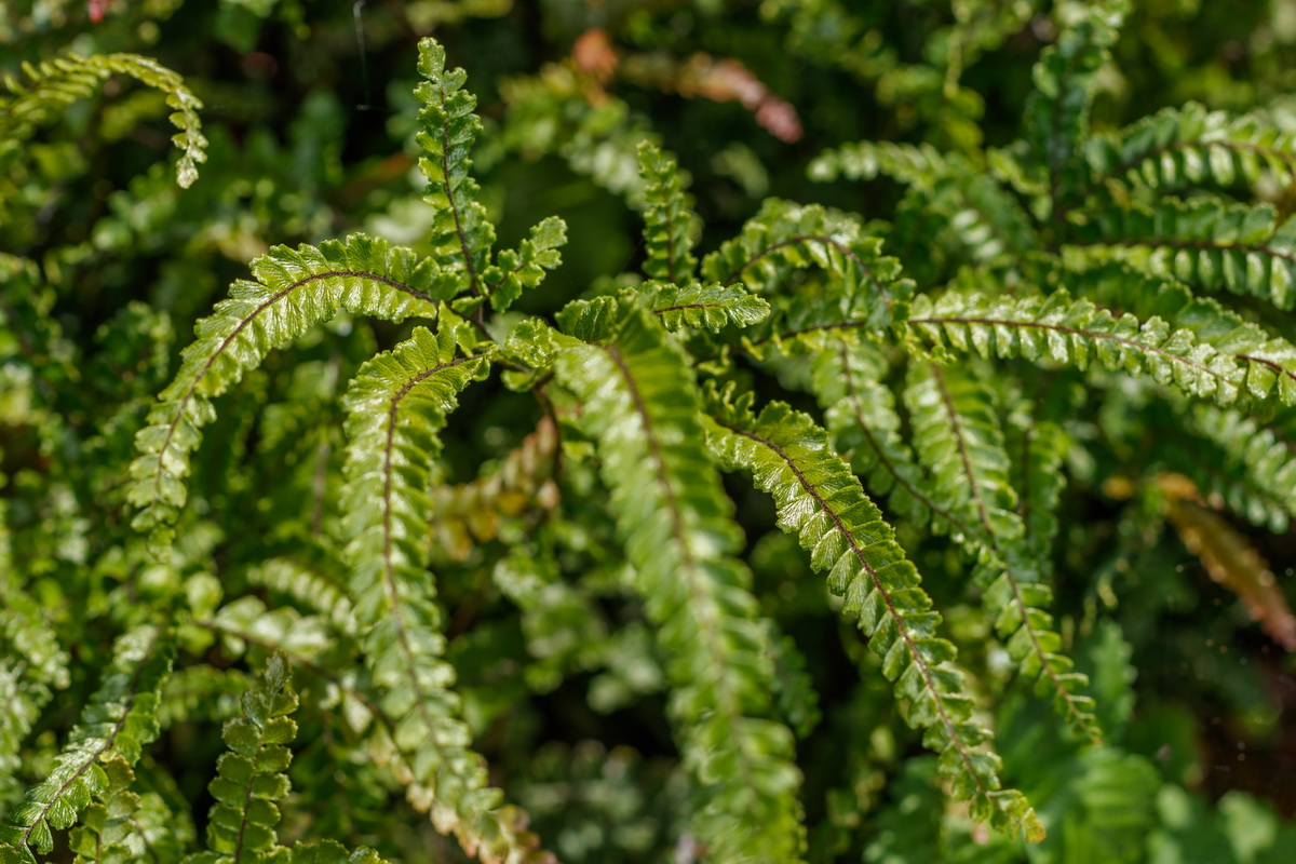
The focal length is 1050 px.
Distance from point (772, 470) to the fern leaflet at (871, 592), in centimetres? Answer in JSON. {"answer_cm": 3.4}
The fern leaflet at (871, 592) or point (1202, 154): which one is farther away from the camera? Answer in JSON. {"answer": "point (1202, 154)"}
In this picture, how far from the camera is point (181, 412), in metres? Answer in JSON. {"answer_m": 0.227}
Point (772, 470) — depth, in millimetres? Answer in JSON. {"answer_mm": 233}
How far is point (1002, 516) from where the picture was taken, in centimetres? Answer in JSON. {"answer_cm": 26.4}
